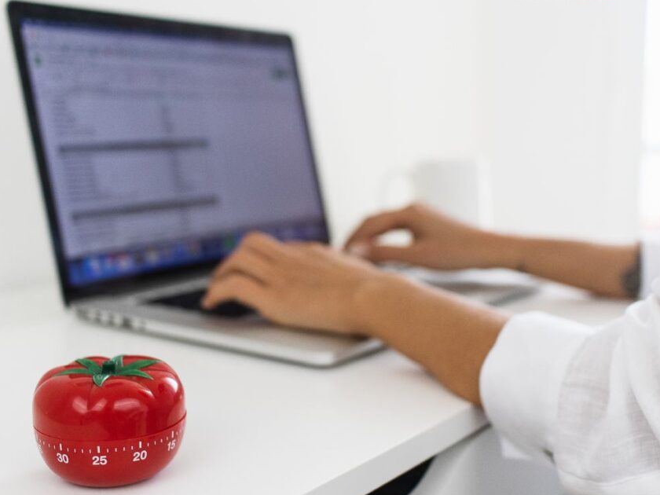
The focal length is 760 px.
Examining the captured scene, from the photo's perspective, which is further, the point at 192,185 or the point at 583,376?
the point at 192,185

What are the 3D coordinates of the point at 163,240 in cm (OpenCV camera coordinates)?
(-19, -1, 87)

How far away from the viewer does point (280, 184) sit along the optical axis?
102 centimetres

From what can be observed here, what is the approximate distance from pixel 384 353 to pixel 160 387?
0.91 ft

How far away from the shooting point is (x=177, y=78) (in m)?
0.89

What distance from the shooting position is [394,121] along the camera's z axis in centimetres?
144

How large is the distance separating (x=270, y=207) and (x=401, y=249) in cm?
18

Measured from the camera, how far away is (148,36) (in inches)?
34.3

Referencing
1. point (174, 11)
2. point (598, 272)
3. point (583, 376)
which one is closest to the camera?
point (583, 376)

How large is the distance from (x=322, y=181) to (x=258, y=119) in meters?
0.27

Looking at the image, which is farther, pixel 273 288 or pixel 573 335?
pixel 273 288

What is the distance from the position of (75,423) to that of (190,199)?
21.2 inches

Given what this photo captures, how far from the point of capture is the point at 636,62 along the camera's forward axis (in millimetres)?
1435

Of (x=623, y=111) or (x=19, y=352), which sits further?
(x=623, y=111)

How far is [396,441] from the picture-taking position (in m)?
0.46

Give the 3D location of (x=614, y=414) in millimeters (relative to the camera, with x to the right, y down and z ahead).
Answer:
(170, 100, 452)

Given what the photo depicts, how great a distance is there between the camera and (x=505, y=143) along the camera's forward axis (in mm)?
1648

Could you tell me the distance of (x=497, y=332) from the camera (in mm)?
558

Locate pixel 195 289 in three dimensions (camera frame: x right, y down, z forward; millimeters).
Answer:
(-153, 48, 862)

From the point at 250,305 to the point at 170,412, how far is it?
0.30 metres

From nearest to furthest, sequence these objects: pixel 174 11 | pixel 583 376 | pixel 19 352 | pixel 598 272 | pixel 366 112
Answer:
pixel 583 376 < pixel 19 352 < pixel 598 272 < pixel 174 11 < pixel 366 112

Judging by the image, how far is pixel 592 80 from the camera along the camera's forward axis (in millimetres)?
1498

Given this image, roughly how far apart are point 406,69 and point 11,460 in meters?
1.18
